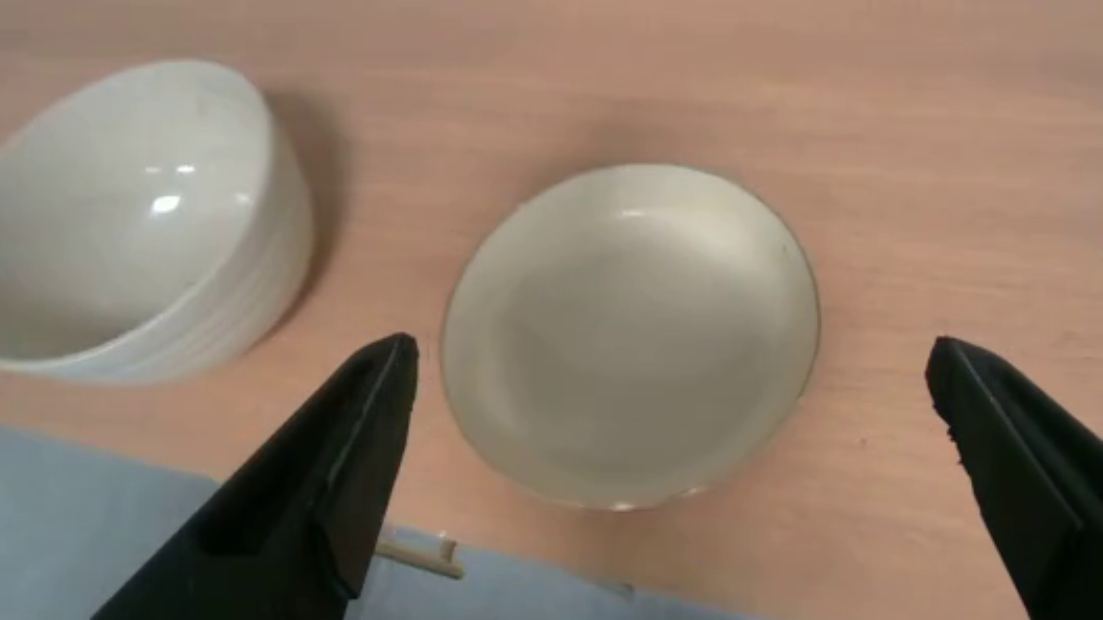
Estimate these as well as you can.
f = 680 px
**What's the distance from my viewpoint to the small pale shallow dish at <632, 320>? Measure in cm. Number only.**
28.2

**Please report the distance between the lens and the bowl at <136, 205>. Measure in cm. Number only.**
33.3

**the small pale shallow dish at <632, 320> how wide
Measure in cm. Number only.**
14.3

